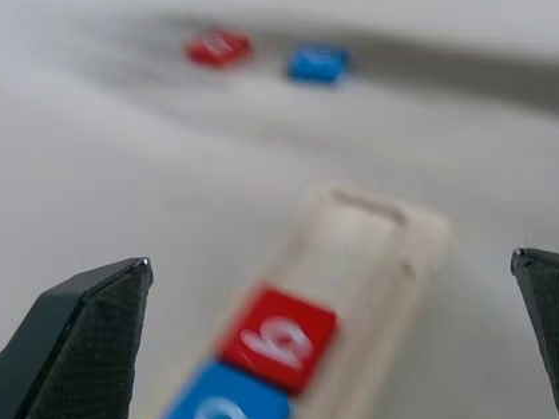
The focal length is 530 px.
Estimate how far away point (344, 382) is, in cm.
16.2
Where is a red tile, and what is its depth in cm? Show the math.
Pixel: (280, 340)
Edges: (241, 317), (321, 356)
Size in pixels = √((321 - 241)² + (356 - 317)²) = 89 px
True size ≈ 2.9 cm
Distance from the camera = focal length · true size / size in pixels = 530 · 2.9 / 89 = 17.3 cm
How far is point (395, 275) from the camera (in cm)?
19.3
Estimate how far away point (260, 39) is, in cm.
35.0
